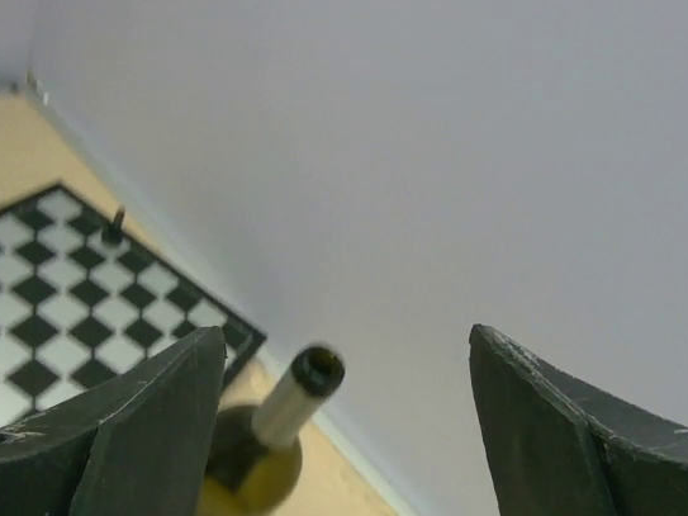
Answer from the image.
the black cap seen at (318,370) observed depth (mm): 296
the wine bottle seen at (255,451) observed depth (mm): 330
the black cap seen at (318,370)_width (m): 0.03
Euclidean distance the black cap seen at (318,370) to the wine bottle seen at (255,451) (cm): 8
